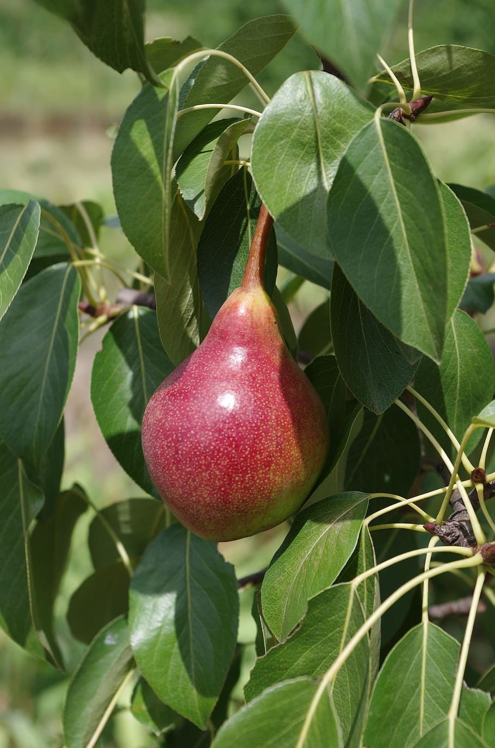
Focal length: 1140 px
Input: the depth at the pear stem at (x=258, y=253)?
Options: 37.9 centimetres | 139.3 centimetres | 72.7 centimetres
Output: 37.9 centimetres
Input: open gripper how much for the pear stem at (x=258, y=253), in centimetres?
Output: 0.6 centimetres
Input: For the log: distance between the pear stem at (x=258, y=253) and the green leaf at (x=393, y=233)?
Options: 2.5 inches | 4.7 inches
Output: 2.5 inches
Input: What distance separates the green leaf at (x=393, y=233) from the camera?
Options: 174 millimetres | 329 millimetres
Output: 329 millimetres
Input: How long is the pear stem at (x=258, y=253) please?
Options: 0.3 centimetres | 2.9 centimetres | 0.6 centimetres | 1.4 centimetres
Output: 2.9 centimetres
